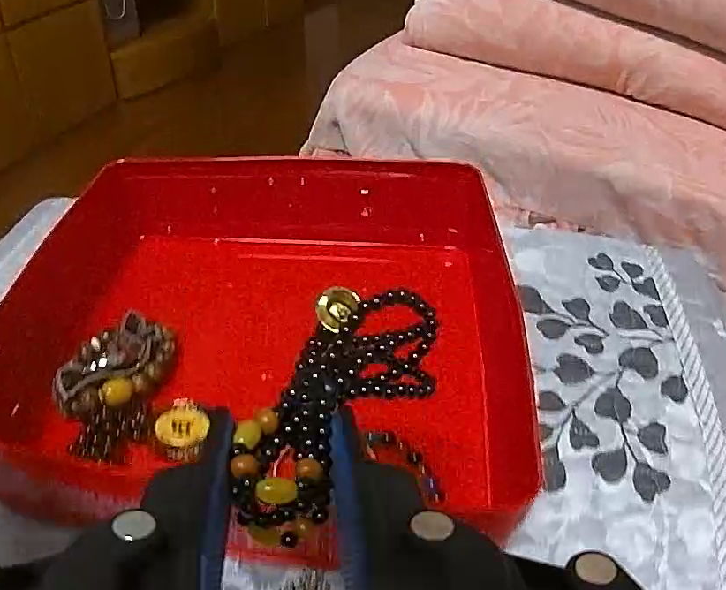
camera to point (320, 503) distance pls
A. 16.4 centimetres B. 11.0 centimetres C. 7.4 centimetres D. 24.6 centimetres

B.

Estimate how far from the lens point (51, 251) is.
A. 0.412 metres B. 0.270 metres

B.

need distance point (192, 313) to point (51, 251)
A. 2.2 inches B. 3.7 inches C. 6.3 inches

B.

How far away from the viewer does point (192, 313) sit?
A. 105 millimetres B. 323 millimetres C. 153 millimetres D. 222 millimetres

B.

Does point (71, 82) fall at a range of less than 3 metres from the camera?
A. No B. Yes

B.

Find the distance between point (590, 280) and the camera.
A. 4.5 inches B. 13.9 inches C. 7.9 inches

B.

